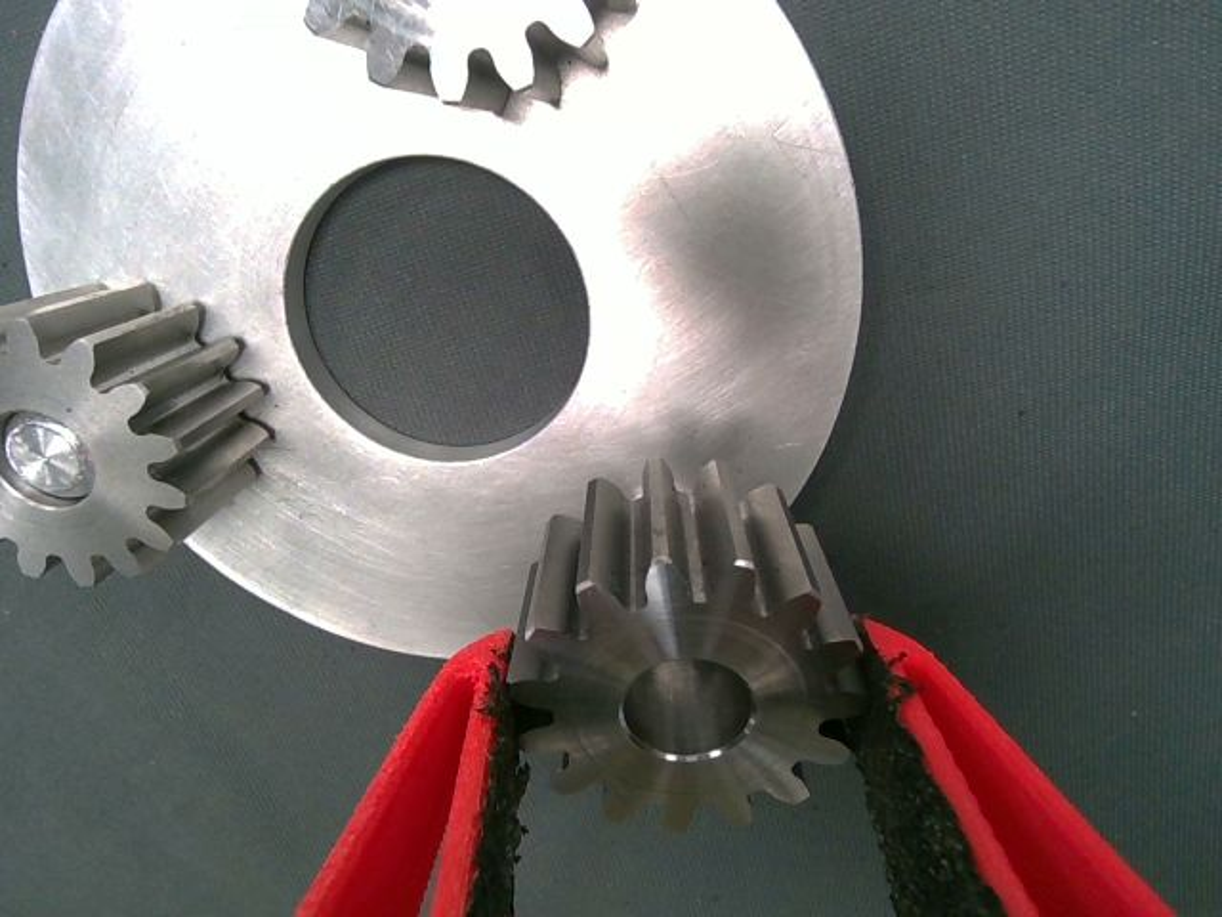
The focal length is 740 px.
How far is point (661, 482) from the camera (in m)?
0.095
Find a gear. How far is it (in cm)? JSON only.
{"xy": [128, 440], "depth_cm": 10.0}
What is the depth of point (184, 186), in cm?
11.2
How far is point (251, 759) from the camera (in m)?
0.169
